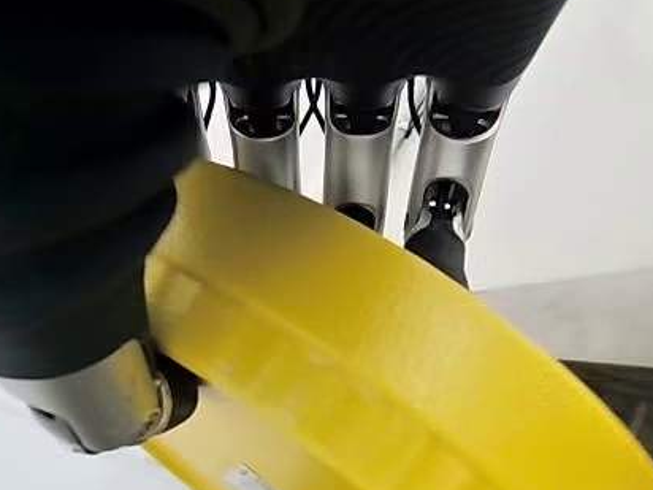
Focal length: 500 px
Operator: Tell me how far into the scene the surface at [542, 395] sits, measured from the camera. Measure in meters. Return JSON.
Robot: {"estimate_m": 0.081}
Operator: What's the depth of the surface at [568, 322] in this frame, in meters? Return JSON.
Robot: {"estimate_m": 0.154}
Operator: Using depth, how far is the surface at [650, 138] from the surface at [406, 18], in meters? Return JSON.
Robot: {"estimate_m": 0.117}
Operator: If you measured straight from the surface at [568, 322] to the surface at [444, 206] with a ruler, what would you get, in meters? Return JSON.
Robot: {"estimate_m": 0.055}
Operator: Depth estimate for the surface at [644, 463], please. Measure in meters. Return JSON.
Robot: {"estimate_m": 0.085}
